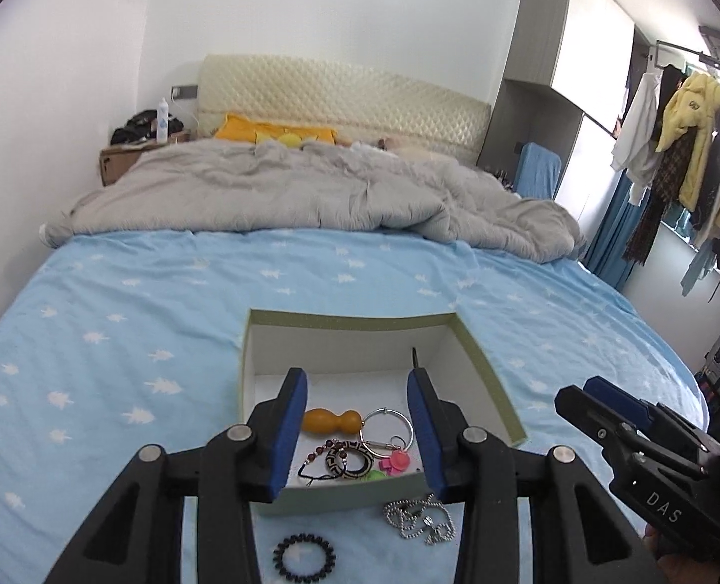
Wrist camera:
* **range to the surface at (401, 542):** 22.0 cm
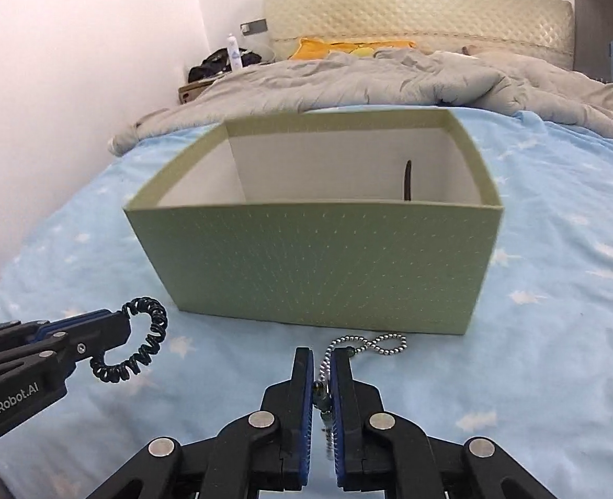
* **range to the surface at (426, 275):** 17.5 cm
